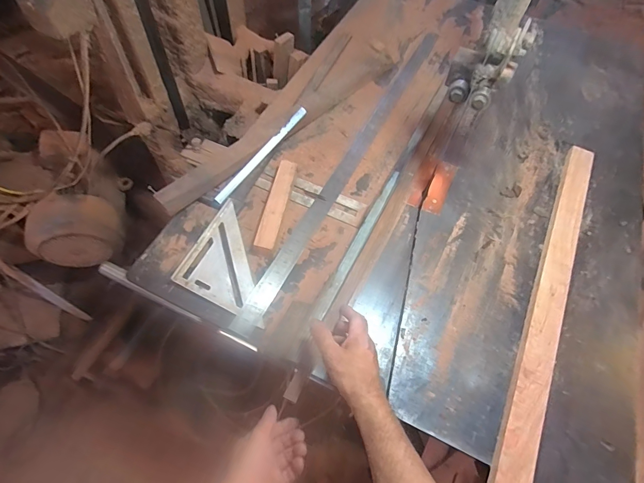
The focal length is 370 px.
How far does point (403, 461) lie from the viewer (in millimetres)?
405

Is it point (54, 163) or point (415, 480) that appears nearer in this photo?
point (415, 480)

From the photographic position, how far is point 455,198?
0.784 m

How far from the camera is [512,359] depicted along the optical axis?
0.617 metres

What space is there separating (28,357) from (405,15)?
1739 millimetres

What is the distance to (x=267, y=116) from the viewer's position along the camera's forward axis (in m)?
0.879

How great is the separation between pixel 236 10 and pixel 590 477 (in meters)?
1.321

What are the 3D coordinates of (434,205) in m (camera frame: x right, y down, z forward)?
(0.236, -0.075, 0.775)

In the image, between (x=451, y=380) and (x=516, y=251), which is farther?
(x=516, y=251)

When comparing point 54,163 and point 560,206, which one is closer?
point 560,206

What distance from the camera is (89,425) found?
130.6cm

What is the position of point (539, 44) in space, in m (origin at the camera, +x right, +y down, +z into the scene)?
(0.632, -0.572, 1.076)

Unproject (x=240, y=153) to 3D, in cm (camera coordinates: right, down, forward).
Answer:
(-16.7, -18.1, 76.3)

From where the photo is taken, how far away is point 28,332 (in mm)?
1324

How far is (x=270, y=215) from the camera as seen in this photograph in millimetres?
714

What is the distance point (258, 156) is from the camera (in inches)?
30.76

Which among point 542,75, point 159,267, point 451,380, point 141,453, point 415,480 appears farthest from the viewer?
point 141,453

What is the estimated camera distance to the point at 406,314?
0.650 metres

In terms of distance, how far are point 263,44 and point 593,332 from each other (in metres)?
1.115

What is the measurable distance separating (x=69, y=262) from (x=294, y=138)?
0.926 m

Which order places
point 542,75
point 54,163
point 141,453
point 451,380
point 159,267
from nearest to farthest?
point 451,380, point 159,267, point 542,75, point 54,163, point 141,453

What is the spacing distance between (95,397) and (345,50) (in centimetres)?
143.5

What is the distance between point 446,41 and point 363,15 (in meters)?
0.258
